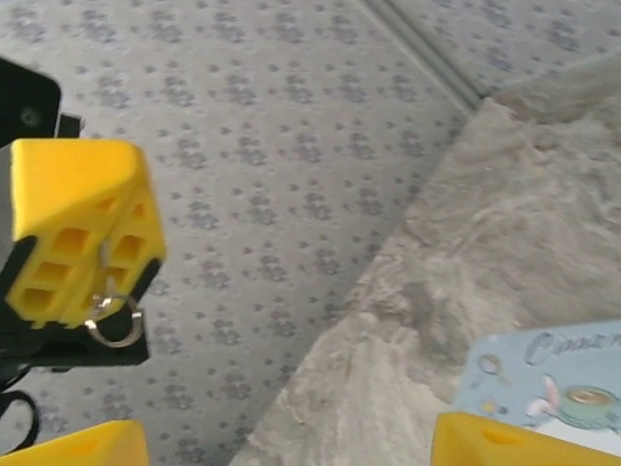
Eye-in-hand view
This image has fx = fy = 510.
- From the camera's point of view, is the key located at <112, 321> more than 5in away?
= Yes
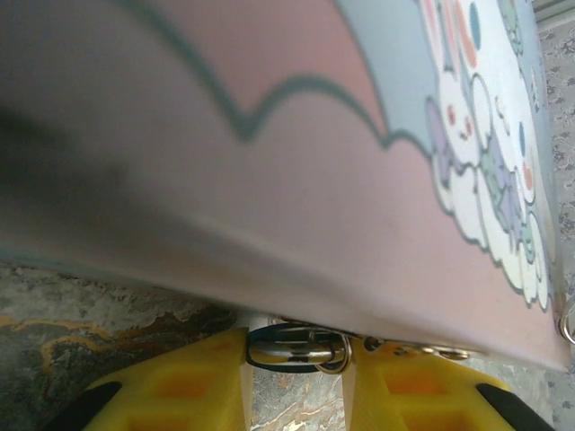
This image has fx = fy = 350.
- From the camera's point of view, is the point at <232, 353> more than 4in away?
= No
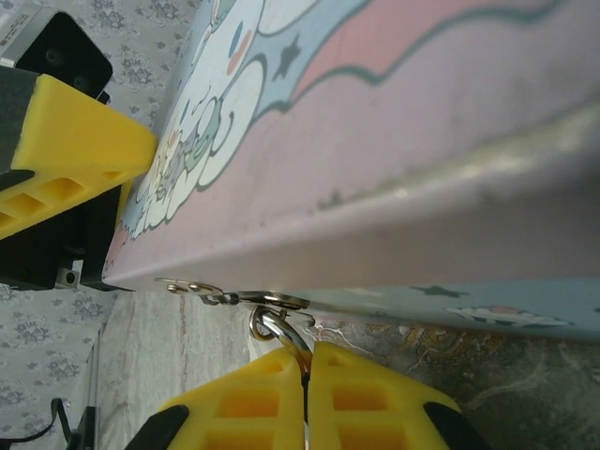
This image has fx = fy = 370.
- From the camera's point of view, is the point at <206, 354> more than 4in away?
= Yes
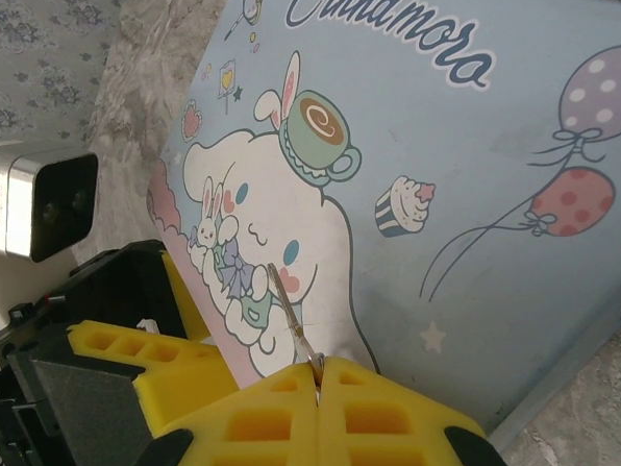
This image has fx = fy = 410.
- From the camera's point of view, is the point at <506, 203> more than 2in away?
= Yes
